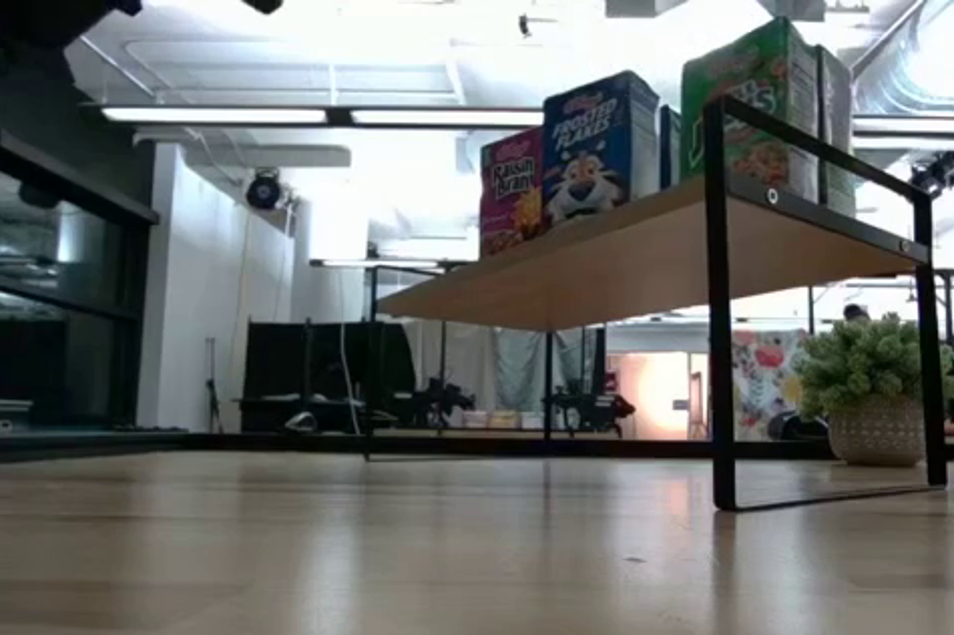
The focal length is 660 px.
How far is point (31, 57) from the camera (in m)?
0.410
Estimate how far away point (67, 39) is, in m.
0.427
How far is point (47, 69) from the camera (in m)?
0.419
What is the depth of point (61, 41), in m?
0.426
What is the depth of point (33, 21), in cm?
40.4
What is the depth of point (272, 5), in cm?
45.6
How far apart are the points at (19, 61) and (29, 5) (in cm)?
3.4
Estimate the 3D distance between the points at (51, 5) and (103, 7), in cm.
2.7
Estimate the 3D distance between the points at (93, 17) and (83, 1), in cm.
1.8
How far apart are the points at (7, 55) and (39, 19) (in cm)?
3.5
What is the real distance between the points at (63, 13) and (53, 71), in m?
0.039
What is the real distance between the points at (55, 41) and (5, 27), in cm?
2.5
